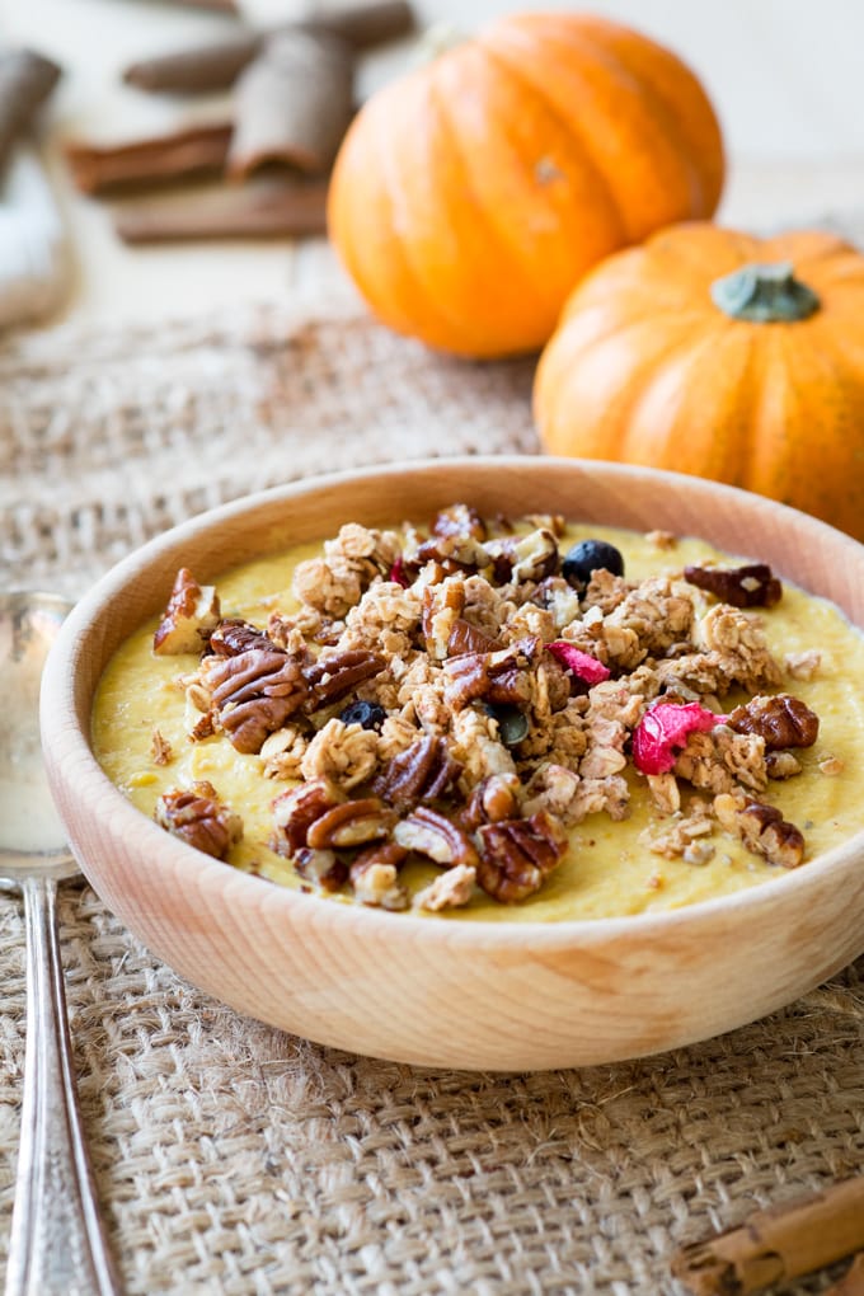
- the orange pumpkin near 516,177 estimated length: 0.100m
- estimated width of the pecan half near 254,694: 0.017m
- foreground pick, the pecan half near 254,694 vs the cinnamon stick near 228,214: The pecan half
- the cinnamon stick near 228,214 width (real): 0.015m
